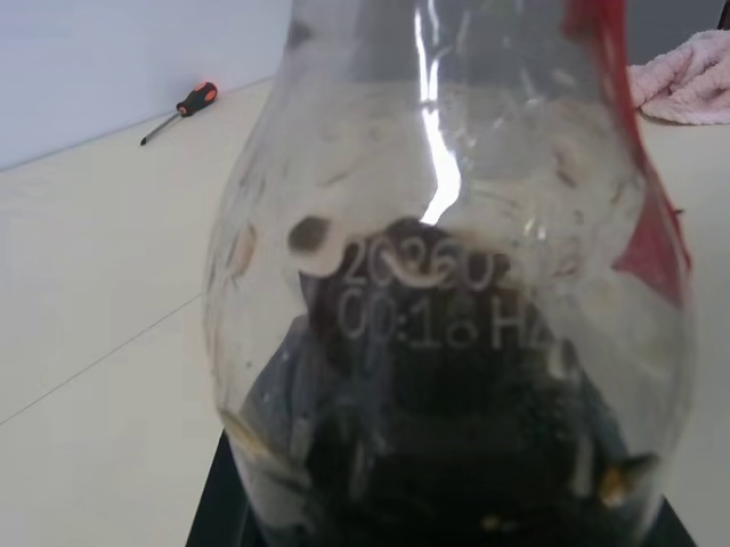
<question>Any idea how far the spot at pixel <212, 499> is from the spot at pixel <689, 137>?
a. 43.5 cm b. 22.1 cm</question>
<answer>a.</answer>
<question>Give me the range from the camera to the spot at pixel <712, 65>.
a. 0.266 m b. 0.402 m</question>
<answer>b.</answer>
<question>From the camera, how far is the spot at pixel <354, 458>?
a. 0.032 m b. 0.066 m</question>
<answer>b.</answer>
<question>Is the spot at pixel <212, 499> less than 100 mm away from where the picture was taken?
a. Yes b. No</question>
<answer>a.</answer>
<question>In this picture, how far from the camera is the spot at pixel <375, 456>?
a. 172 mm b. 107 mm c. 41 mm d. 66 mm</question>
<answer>d.</answer>
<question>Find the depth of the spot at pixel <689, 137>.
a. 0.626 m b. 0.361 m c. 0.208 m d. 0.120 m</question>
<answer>b.</answer>
